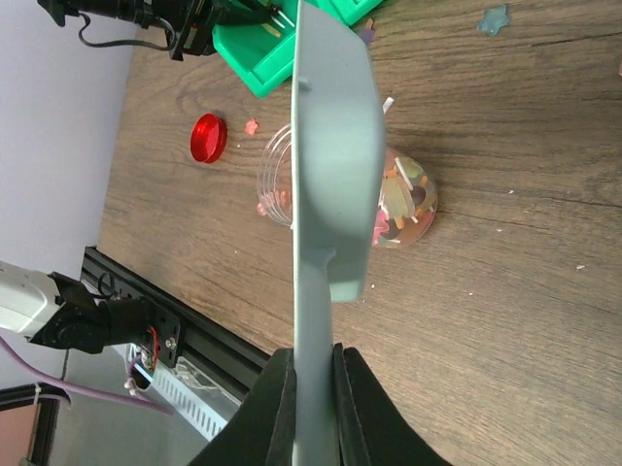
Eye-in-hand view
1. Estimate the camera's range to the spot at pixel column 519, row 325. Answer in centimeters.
It's roughly 24.9 cm from the lens.
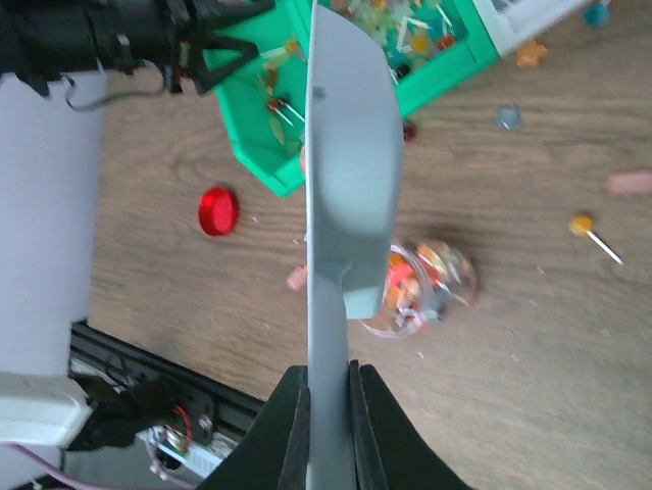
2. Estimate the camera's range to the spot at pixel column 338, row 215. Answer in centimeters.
It's roughly 9.7 cm from the lens.
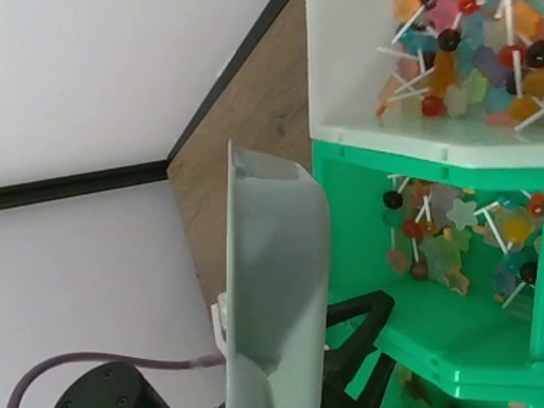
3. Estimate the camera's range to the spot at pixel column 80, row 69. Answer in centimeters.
It's roughly 60.1 cm from the lens.
